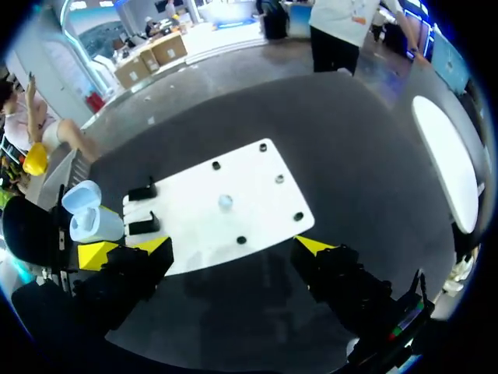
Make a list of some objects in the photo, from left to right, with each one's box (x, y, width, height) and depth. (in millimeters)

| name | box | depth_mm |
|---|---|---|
| cardboard box | [114, 56, 36, 33] | 1819 |
| white plastic board | [123, 139, 191, 137] | 228 |
| black plastic bracket | [128, 211, 32, 24] | 211 |
| black plastic bracket | [128, 176, 29, 25] | 238 |
| cardboard box | [140, 46, 20, 27] | 1748 |

